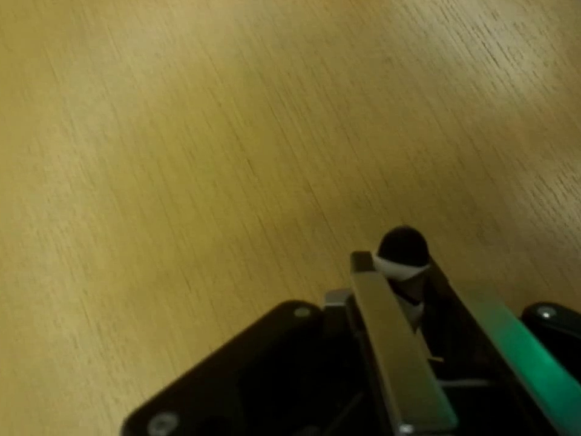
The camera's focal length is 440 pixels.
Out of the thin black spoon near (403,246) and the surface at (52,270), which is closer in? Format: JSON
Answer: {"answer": "thin black spoon near (403,246)"}
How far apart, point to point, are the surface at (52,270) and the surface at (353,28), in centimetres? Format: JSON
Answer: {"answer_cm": 24.6}
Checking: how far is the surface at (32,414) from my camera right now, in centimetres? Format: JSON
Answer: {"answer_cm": 28.5}
